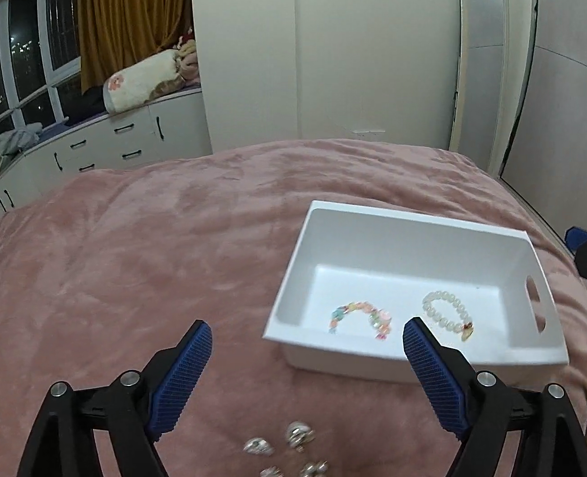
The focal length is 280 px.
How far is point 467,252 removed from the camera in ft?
0.981

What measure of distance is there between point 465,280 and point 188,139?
1.460 metres

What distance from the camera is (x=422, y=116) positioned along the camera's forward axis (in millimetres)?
1223

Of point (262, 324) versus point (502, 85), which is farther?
point (502, 85)

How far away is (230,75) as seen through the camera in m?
0.927

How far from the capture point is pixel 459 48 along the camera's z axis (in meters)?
0.951

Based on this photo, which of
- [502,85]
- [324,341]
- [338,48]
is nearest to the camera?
[324,341]

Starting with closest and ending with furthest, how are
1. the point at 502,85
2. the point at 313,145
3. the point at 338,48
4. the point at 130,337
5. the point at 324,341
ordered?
the point at 324,341 < the point at 130,337 < the point at 313,145 < the point at 338,48 < the point at 502,85

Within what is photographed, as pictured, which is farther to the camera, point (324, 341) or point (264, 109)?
point (264, 109)

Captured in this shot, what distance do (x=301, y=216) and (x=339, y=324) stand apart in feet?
0.630

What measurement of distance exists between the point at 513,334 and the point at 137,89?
5.373 feet

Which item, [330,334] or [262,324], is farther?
[262,324]

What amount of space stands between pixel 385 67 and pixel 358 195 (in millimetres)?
954

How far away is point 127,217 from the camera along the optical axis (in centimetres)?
46.3

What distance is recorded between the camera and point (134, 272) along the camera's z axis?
37.0 centimetres

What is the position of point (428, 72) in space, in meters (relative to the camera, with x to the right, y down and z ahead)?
(0.644, -0.818, 1.055)

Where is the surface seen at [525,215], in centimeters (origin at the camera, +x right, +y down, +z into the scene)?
(43.8, -4.8, 38.8)

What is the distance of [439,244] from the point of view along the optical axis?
0.304 metres

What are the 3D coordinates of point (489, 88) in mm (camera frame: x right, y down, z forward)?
(1089, -862, 1097)

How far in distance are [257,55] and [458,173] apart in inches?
33.04

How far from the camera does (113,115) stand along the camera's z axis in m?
1.183

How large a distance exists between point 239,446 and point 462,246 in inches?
13.25

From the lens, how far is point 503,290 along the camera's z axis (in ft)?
0.997
